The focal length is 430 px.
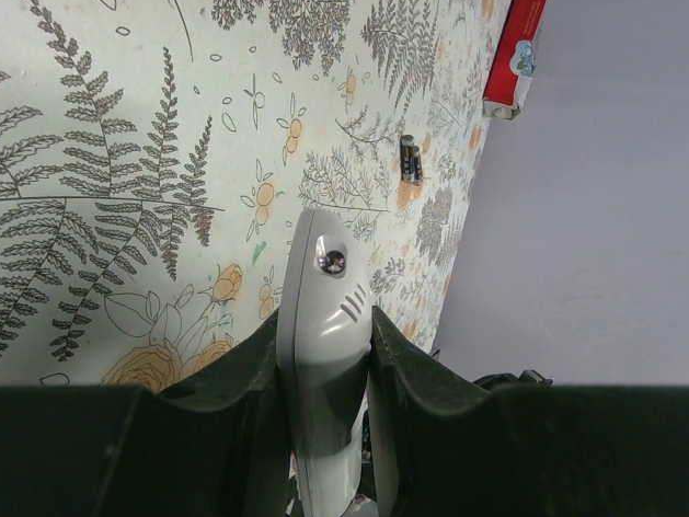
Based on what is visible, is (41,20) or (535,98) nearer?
(41,20)

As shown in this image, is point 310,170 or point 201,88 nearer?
point 201,88

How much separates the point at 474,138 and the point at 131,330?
577 millimetres

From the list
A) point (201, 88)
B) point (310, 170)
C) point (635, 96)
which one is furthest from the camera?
point (635, 96)

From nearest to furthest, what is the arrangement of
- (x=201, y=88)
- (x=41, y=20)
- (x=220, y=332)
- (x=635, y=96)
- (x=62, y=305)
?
(x=41, y=20) → (x=62, y=305) → (x=201, y=88) → (x=220, y=332) → (x=635, y=96)

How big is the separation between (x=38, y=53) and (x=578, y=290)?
765 mm

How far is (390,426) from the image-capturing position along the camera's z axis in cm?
7.2

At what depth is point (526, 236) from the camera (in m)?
0.738

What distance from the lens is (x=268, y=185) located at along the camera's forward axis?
0.198 metres

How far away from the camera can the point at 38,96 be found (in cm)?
10.2

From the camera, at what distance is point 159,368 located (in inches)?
6.38

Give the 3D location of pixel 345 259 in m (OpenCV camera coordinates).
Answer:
(0.000, 0.000, 0.106)

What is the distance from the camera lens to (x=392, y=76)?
297 mm

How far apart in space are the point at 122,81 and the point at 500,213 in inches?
28.26

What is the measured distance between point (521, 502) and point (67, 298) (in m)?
0.130

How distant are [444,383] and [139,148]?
4.44 inches

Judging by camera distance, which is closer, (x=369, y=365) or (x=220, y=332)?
(x=369, y=365)

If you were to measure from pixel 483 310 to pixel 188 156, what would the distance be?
700 mm

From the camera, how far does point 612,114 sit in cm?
68.6

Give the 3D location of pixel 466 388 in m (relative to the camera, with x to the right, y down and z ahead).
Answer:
(0.022, 0.023, 0.076)

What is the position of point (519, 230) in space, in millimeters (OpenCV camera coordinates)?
(301, -48, 742)

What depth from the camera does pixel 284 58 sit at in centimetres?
18.5

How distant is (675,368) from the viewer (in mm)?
653
